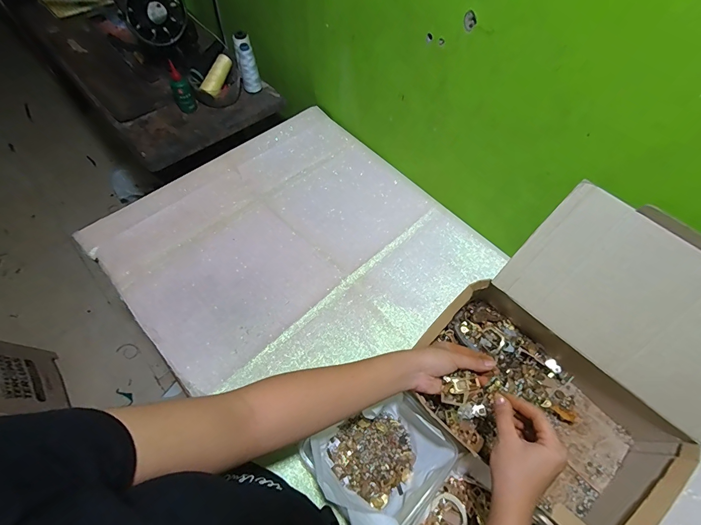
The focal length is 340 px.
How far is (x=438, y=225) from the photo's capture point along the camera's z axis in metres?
0.723

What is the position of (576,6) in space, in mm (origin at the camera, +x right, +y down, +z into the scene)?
(261, -296, 396)

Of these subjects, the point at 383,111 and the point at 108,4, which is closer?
the point at 383,111

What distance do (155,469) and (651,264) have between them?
0.584 metres

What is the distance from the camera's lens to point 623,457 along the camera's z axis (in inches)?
20.12

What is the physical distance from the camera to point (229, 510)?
287 millimetres

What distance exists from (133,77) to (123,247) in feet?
1.969

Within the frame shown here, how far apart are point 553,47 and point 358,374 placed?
0.475 metres

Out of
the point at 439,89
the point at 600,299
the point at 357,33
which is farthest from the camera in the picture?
the point at 357,33

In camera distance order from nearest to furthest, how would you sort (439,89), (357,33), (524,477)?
(524,477), (439,89), (357,33)

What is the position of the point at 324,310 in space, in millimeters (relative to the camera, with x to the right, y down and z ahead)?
(-47, 87, 620)

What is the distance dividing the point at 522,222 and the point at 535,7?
31.5 centimetres

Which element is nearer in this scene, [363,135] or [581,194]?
[581,194]

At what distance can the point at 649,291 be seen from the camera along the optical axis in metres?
0.448

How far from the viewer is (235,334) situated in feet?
1.944

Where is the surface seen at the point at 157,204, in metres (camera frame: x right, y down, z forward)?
(-0.403, -0.121, 0.717)

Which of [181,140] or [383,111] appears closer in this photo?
[383,111]

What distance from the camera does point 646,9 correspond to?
35.9cm

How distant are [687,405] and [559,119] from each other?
0.405 m

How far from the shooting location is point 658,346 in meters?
0.446

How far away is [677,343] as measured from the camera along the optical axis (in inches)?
17.26

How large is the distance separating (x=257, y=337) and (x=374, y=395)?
0.862ft

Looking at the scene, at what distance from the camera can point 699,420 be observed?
0.428 m
